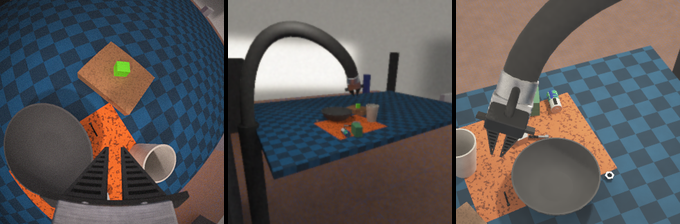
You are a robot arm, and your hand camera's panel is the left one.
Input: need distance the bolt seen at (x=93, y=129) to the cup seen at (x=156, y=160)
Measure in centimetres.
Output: about 14.5 cm
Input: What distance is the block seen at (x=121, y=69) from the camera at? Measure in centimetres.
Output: about 20.8 cm
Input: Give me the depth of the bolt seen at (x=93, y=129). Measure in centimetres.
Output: about 23.5 cm
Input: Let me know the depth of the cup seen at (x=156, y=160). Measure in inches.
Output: about 8.8 in
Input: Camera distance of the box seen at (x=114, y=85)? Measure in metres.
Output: about 0.229 m
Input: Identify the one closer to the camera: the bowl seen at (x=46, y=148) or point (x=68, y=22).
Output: the bowl seen at (x=46, y=148)
